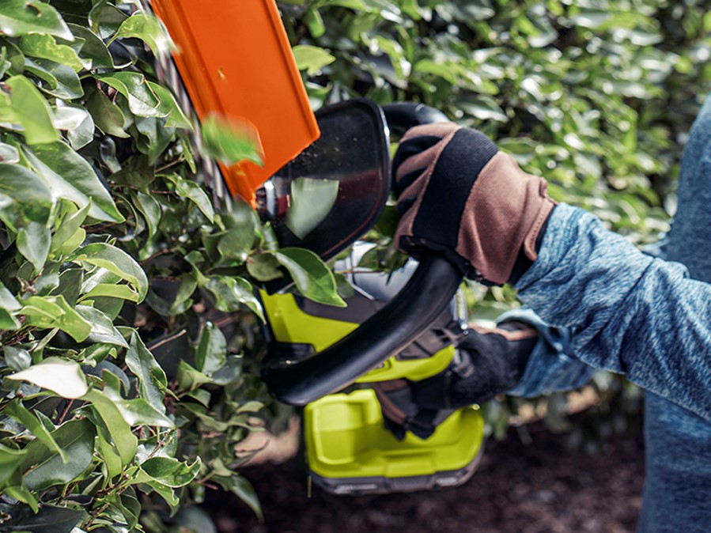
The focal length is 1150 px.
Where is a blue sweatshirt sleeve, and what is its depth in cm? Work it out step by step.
Position in the image: (548, 359)
Endpoints: (521, 309), (565, 390)
Span in the image = √((565 - 521)² + (390 - 309)²) = 92 px
Actual span ≈ 8.2 cm
Distance = focal length × actual span / span in the image = 1150 × 8.2 / 92 = 102.5 cm
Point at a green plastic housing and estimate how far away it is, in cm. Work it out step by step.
Position in the image: (361, 424)
Endpoints: (260, 294), (451, 485)
Span in the image = √((451 - 260)² + (485 - 294)²) = 270 px
Actual span ≈ 24.8 cm
Distance = focal length × actual span / span in the image = 1150 × 24.8 / 270 = 105.6 cm
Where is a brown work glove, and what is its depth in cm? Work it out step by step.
Position in the image: (467, 202)
Endpoints: (401, 140), (532, 262)
Span in the image = √((532 - 401)² + (262 - 140)²) = 179 px
Actual span ≈ 12.4 cm
Distance = focal length × actual span / span in the image = 1150 × 12.4 / 179 = 79.7 cm
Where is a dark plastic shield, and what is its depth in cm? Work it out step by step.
Position in the image: (339, 166)
Endpoints: (295, 245), (377, 106)
Span in the image = √((377 - 295)² + (245 - 106)²) = 161 px
Actual span ≈ 11.4 cm
Distance = focal length × actual span / span in the image = 1150 × 11.4 / 161 = 81.4 cm
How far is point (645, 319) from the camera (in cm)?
78.9
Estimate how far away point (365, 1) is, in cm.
92.2
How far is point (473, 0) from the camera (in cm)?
112.4
